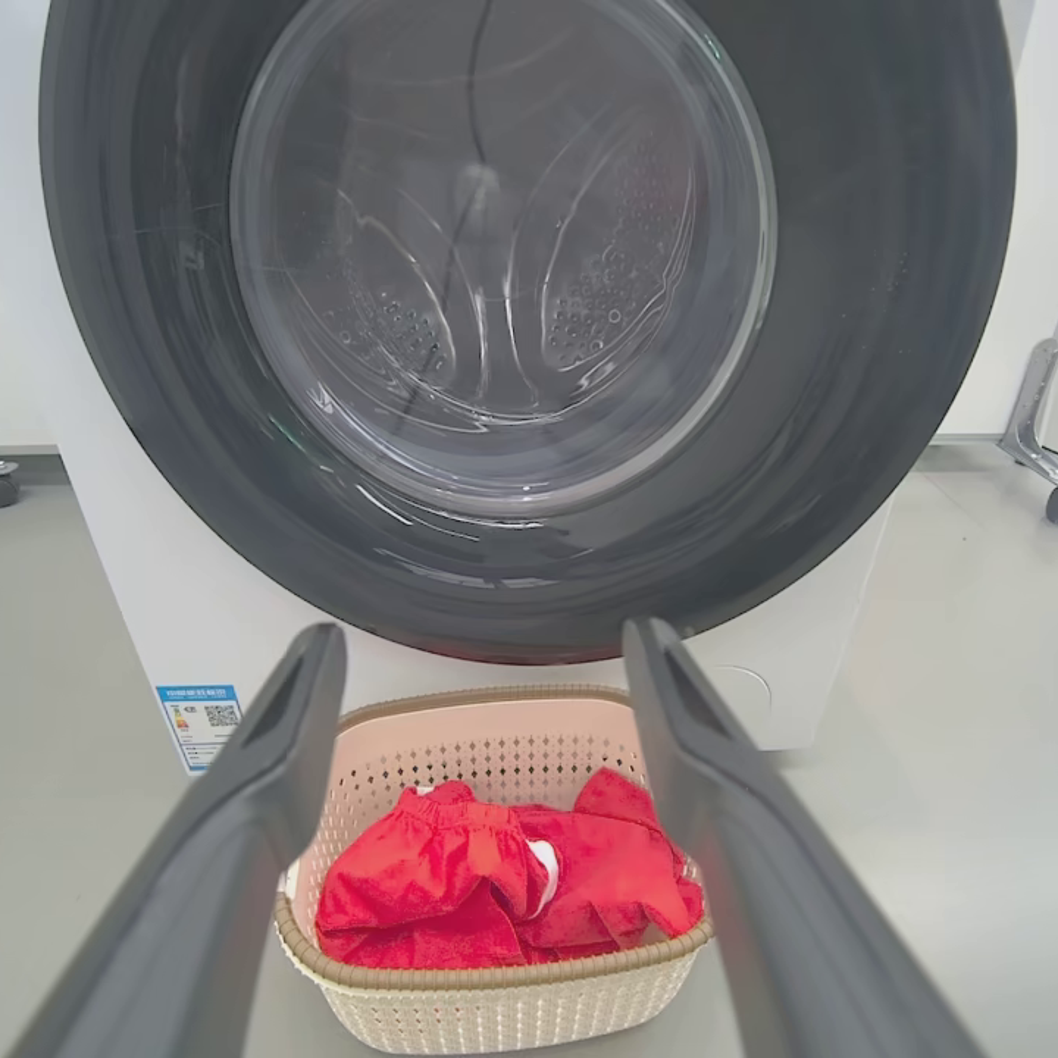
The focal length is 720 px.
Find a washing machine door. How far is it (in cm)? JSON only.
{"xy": [855, 294], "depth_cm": 33.9}
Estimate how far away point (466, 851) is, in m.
0.472
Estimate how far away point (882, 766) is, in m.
0.739
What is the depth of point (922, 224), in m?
0.309
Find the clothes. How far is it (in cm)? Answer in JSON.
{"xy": [503, 898], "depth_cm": 46.3}
